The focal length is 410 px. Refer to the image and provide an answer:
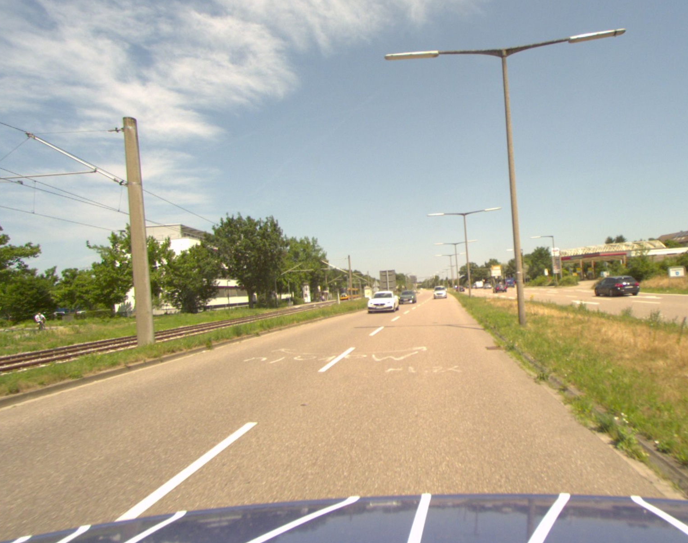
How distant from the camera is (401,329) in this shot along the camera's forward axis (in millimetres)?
16144

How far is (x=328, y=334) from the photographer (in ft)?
51.3

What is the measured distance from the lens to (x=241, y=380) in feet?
27.3

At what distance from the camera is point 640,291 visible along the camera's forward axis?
2275cm

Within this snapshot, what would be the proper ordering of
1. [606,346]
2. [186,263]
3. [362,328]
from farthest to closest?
[186,263]
[362,328]
[606,346]

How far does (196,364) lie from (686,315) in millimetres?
15905

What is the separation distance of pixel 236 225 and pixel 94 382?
52.8 metres

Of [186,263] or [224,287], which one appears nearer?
[186,263]

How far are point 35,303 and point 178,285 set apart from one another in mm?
26817

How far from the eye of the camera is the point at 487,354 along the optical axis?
9.48m

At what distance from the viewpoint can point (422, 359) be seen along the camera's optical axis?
9.19 meters

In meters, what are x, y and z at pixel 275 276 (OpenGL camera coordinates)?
(-10.02, -0.93, -69.28)

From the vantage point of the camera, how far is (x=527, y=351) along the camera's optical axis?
322 inches

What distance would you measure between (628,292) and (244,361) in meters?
24.0

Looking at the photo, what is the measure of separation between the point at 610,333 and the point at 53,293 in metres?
74.0

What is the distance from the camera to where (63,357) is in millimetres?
18367

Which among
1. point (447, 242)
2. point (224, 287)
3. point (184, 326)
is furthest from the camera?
point (224, 287)

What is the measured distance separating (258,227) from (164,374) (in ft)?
176

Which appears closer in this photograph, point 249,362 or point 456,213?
point 249,362

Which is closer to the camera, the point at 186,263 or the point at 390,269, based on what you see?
the point at 186,263

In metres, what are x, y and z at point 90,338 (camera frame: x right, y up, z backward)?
(-12.88, -3.62, -24.73)

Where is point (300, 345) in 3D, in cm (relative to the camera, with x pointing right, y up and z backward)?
(-119, -228, -1298)

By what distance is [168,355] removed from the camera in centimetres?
1082
